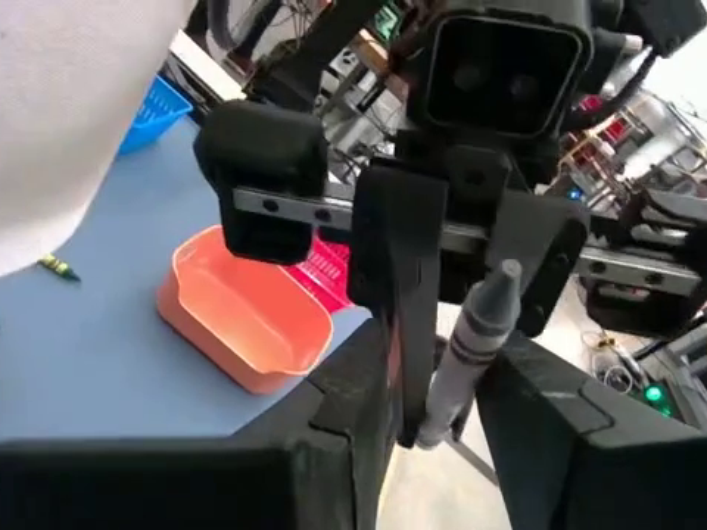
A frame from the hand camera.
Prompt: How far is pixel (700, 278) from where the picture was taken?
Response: 0.164 m.

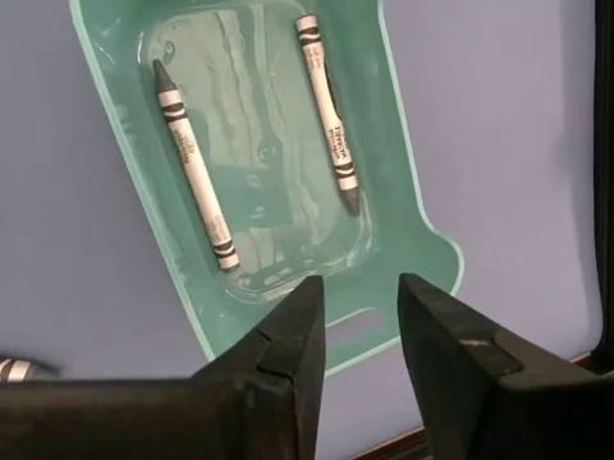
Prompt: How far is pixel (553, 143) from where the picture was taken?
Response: 0.246 m.

